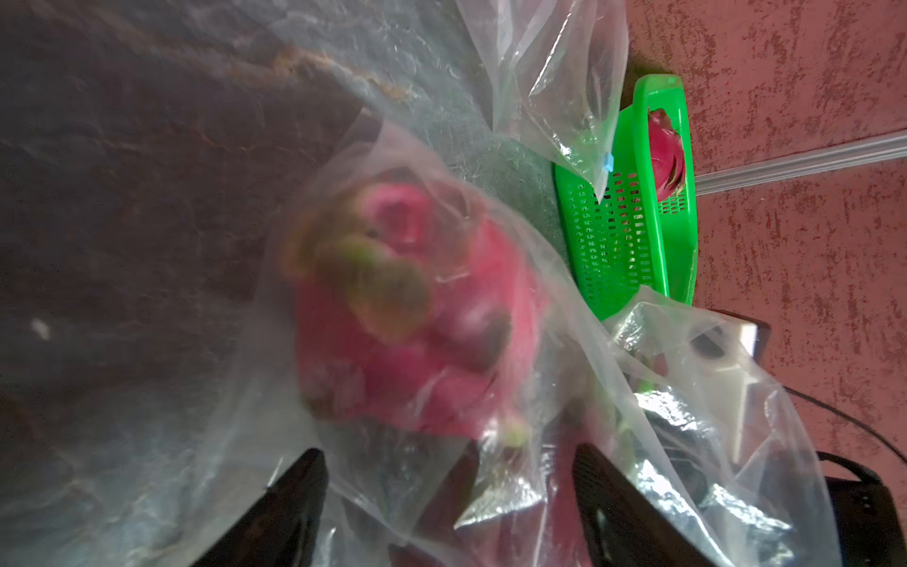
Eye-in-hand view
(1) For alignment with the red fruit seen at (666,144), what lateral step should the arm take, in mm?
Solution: 254mm to the right
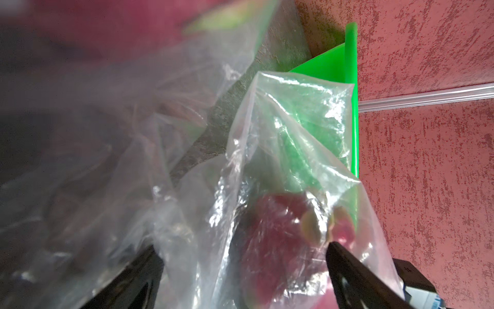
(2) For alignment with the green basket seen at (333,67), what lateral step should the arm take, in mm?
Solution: 88mm to the right
